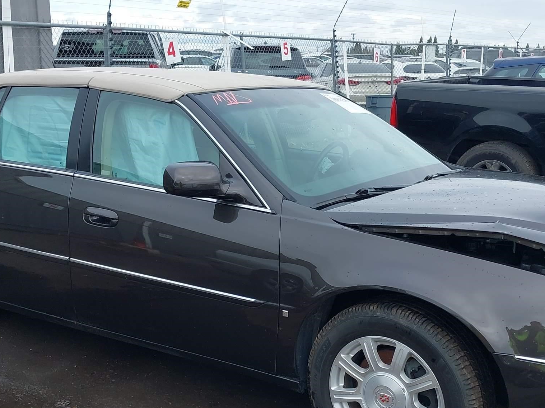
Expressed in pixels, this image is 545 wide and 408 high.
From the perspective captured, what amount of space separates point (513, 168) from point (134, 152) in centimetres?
383

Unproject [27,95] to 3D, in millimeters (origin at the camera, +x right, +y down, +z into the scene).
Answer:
(-1392, -612, 4214)

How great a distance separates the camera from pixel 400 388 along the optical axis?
9.46 ft

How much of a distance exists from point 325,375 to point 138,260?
109 centimetres

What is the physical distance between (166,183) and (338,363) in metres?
1.09

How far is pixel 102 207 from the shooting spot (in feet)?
11.9

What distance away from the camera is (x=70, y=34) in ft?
33.6

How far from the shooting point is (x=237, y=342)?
334 centimetres

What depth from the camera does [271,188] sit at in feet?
10.8

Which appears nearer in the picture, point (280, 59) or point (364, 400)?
point (364, 400)

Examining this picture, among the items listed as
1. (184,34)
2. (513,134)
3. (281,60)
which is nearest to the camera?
(513,134)

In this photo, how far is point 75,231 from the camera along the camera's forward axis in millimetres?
3735

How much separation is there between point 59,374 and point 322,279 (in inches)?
74.1

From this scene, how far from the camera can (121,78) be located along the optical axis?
3898mm

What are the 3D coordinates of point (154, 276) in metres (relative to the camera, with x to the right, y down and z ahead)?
(-0.57, 0.35, 3.49)

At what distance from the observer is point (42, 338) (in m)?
4.60

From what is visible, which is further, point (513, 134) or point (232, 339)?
point (513, 134)

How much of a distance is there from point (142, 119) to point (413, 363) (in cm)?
185

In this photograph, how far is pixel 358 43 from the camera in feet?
44.4

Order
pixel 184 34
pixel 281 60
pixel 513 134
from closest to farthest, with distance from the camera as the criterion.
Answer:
pixel 513 134 → pixel 184 34 → pixel 281 60

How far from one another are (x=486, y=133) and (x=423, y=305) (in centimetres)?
407

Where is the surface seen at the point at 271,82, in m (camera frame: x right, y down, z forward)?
(-0.01, -0.70, 4.25)

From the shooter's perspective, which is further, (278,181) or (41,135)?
(41,135)
